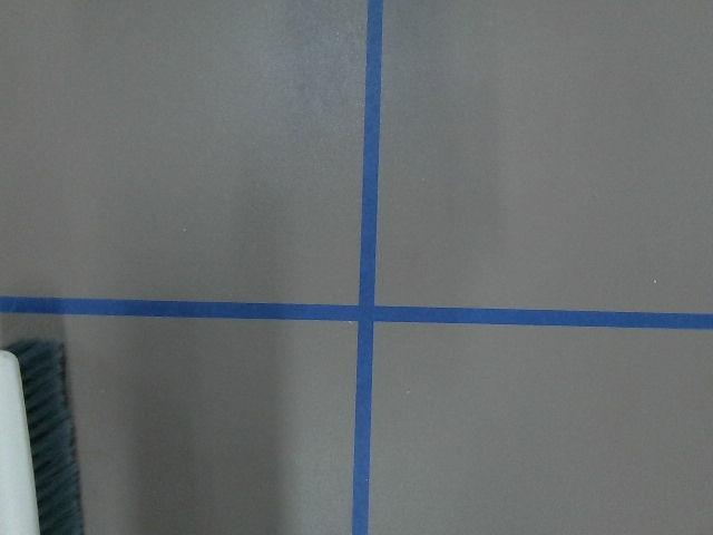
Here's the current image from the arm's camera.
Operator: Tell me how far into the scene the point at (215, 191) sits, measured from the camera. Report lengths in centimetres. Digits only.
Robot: 32.7
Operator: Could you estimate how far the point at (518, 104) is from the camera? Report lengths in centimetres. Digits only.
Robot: 33.6
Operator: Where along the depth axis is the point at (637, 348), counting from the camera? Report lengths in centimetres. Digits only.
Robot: 33.1
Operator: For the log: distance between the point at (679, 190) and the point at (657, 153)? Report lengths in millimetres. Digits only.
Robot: 28
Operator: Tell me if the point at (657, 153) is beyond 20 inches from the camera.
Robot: no
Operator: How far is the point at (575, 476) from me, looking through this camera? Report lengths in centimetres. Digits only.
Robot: 32.6
